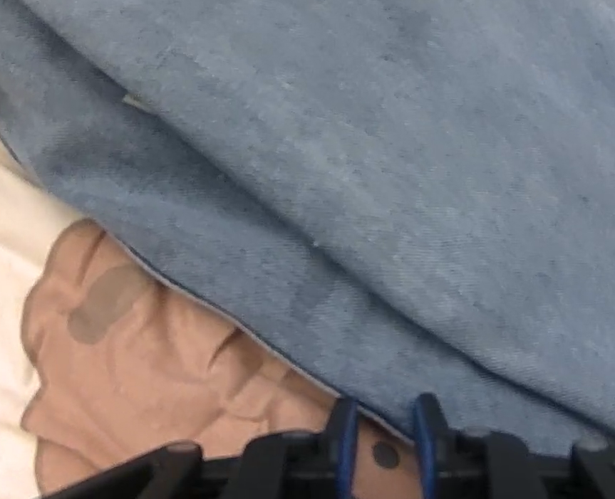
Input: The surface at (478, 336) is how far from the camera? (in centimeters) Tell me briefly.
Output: Along the camera's viewing axis, the surface at (478, 336) is 17.1 centimeters out.
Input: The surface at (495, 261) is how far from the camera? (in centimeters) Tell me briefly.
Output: Along the camera's viewing axis, the surface at (495, 261) is 18.2 centimeters out.
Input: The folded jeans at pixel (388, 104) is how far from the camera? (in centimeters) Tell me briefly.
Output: Along the camera's viewing axis, the folded jeans at pixel (388, 104) is 19.3 centimeters out.
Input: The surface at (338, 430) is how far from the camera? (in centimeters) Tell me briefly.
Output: Along the camera's viewing axis, the surface at (338, 430) is 11.1 centimeters out.
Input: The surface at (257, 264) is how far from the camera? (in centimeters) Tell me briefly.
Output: Along the camera's viewing axis, the surface at (257, 264) is 17.1 centimeters out.
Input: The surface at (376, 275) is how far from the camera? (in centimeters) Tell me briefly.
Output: Along the camera's viewing axis, the surface at (376, 275) is 17.1 centimeters out.
